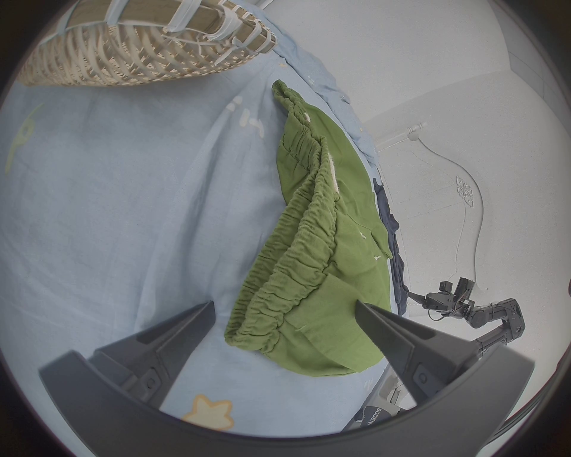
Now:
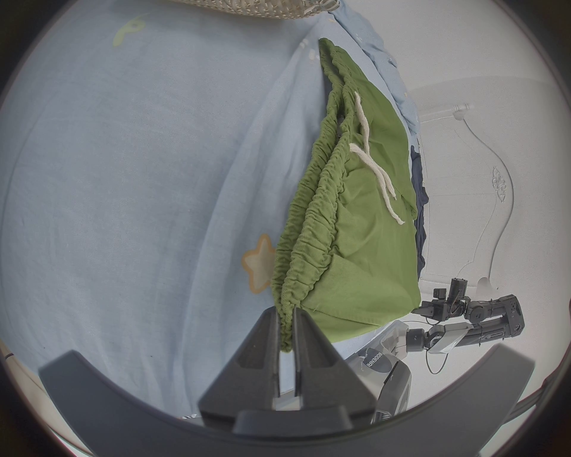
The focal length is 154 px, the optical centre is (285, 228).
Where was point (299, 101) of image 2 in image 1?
[223, 199]
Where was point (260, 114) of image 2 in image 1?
[157, 255]
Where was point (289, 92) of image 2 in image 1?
[207, 192]
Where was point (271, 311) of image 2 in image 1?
moved
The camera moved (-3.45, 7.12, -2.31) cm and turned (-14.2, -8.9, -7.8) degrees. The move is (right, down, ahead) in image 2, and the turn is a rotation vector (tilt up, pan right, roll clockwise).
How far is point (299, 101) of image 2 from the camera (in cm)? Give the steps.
Match in image 1: (223, 199)
Lens distortion: too large to triangulate
Depth ≈ 11.9 cm
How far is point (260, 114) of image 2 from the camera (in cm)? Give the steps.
Match in image 1: (157, 255)
Lens distortion: too large to triangulate
Depth ≈ 9.4 cm
